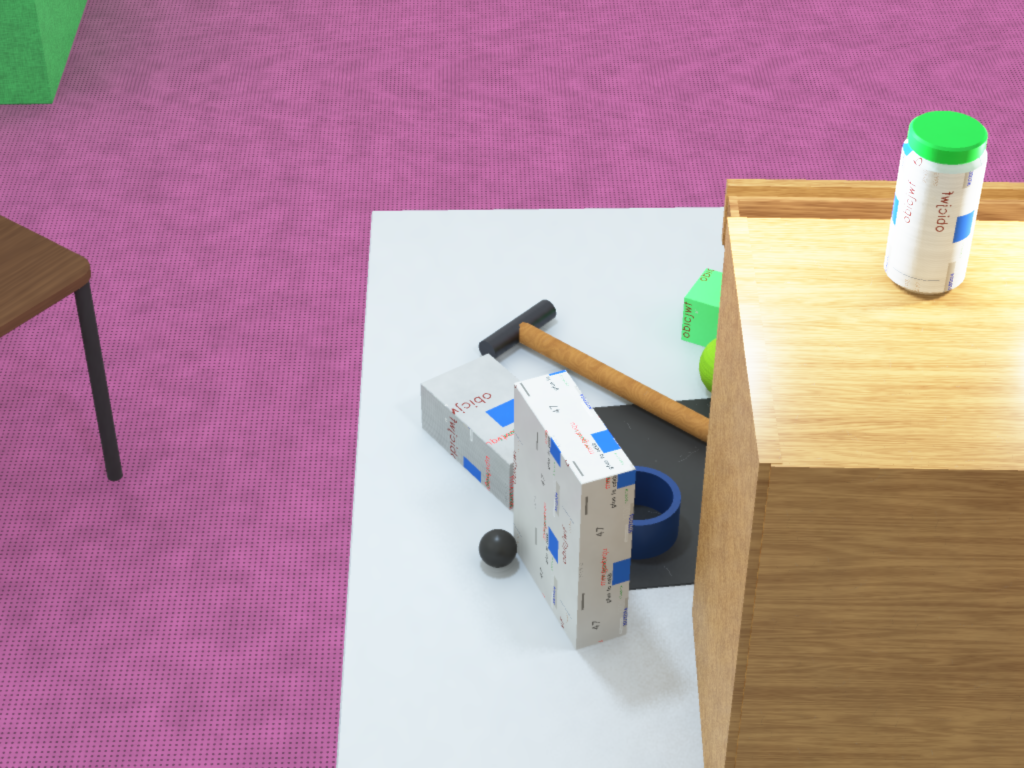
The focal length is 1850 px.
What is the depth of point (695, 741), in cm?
172.2
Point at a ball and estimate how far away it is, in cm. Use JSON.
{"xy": [497, 548], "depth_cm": 187.6}
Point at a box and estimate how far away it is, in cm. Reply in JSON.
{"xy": [572, 508], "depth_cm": 171.6}
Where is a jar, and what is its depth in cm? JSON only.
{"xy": [936, 202], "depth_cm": 141.1}
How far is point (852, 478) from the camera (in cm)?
131.4
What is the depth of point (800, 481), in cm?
131.7
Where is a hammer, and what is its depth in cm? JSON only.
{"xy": [589, 367], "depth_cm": 212.2}
